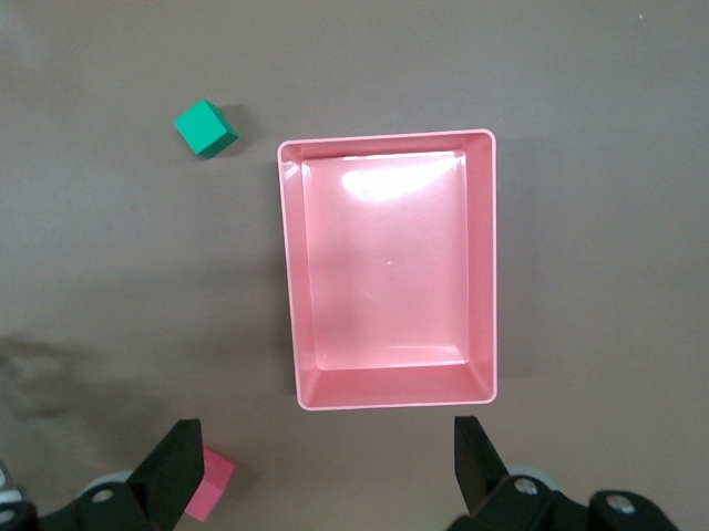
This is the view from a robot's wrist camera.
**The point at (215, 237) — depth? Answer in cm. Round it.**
Approximately 59 cm

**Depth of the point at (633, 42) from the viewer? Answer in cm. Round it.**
Approximately 54 cm

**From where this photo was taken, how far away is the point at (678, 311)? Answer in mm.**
Approximately 590 mm

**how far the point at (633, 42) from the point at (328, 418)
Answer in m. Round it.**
Approximately 0.65 m

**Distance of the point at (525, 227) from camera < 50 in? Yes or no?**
Yes

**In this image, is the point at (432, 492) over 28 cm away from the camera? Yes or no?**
Yes

